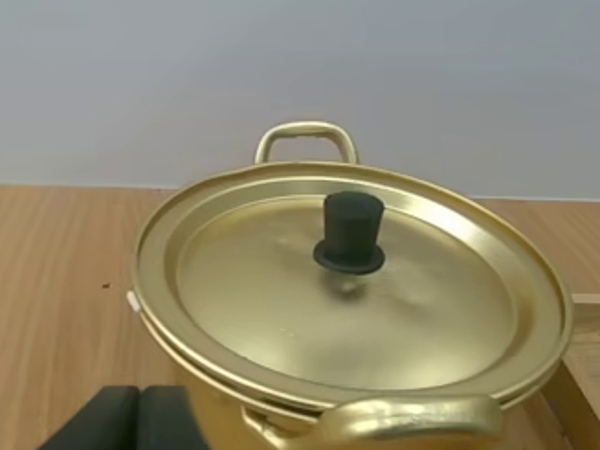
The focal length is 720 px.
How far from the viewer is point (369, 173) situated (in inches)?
13.92

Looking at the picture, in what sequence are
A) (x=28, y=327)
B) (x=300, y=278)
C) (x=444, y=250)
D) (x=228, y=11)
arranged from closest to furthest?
(x=300, y=278), (x=444, y=250), (x=28, y=327), (x=228, y=11)

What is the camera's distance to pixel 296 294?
0.264m

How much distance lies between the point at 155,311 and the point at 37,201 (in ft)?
0.802

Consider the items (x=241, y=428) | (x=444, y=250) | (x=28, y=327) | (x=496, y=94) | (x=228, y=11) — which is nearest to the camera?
(x=241, y=428)

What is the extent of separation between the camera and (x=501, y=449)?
12.31 inches

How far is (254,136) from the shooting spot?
18.67 inches

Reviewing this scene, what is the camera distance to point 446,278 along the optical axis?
0.946ft

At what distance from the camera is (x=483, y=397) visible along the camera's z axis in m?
0.198

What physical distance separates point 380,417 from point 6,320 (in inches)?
8.92

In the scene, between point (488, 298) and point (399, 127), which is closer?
point (488, 298)

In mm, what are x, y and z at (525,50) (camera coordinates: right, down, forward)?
(139, -109, 464)

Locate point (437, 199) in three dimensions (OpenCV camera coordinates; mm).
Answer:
(63, -12, 342)

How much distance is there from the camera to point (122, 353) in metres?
0.335

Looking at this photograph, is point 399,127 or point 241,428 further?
point 399,127

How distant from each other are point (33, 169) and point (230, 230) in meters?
0.221

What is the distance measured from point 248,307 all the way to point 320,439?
6.6 centimetres

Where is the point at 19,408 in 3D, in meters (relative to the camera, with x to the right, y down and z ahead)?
(-0.121, 0.079, 0.295)

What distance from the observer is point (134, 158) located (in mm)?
472

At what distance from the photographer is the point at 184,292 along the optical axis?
0.878 ft

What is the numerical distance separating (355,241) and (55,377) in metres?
0.152

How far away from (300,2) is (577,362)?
0.250m

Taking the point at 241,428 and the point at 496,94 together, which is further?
the point at 496,94
